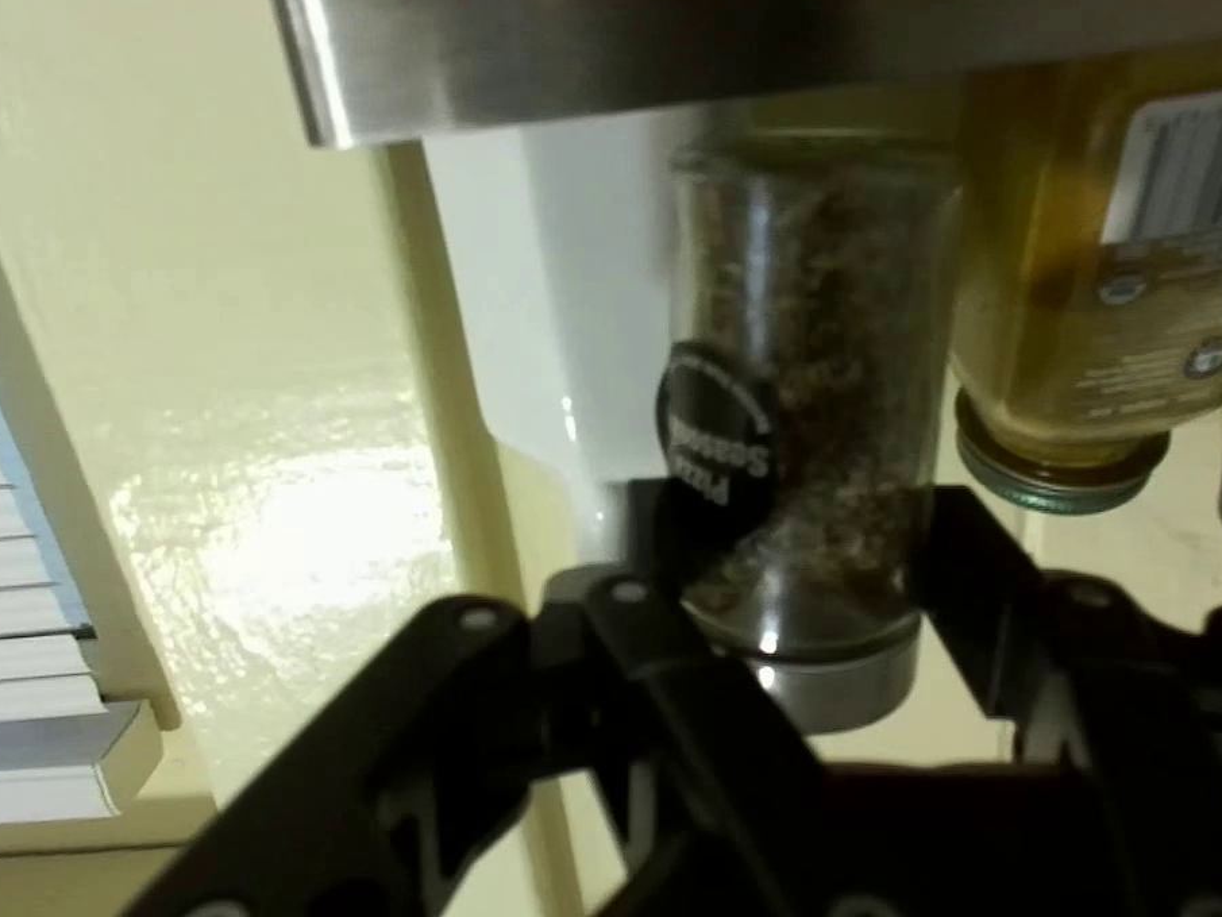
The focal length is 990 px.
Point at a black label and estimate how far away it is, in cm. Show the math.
Location: (710, 405)
Edge pixels: (714, 350), (719, 516)
Size in the image = sqrt((719 - 714)^2 + (516 - 350)^2) = 166 px
True size ≈ 2.4 cm
Depth = focal length * true size / size in the image = 990 * 2.4 / 166 = 14.3 cm
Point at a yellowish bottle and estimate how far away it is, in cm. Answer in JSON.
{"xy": [1143, 155], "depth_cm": 14.8}
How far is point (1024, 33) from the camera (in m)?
0.125
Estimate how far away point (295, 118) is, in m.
0.194
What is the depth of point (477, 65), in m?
0.127
